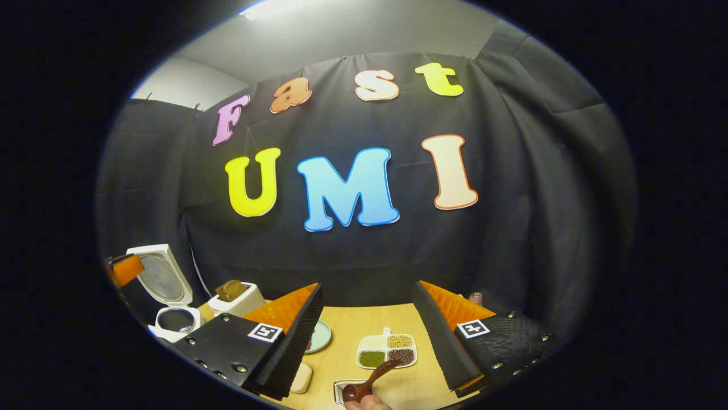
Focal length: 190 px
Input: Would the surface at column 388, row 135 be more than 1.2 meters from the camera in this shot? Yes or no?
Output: No
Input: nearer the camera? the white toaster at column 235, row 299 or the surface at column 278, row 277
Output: white toaster at column 235, row 299
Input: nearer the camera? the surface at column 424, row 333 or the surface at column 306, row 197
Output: surface at column 424, row 333
